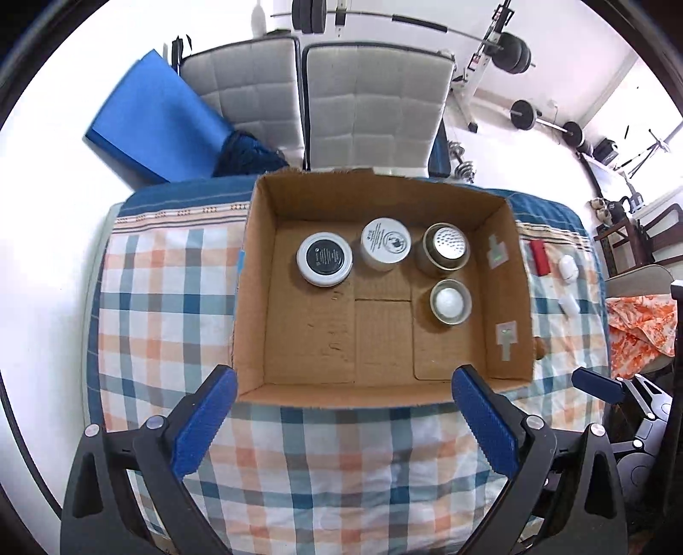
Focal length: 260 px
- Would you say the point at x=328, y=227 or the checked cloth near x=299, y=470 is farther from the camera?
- The point at x=328, y=227
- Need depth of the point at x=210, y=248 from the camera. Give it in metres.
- 0.363 metres
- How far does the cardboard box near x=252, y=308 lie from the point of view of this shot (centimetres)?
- 28.1 centimetres
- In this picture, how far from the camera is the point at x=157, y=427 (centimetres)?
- 6.1 centimetres
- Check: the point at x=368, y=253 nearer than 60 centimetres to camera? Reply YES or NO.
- YES
